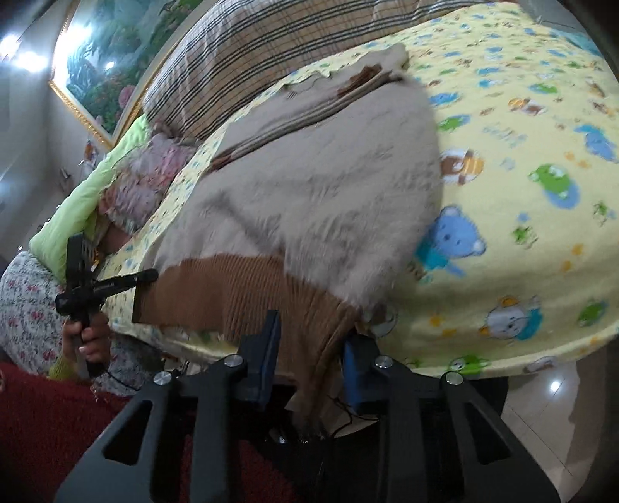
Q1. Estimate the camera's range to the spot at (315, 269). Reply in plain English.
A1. The camera is 12.0 cm from the spot at (315, 269).

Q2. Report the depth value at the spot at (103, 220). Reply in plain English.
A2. Looks like 59.3 cm.

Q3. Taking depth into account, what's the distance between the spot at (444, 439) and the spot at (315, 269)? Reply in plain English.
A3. That's roughly 9.6 cm.

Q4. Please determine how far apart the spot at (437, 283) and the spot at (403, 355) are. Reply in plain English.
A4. Just about 4.1 cm.

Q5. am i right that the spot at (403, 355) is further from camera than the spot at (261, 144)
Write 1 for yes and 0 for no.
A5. 0

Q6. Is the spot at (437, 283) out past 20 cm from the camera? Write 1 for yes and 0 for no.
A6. 0

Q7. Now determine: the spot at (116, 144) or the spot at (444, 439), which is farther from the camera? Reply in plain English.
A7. The spot at (116, 144) is deeper.

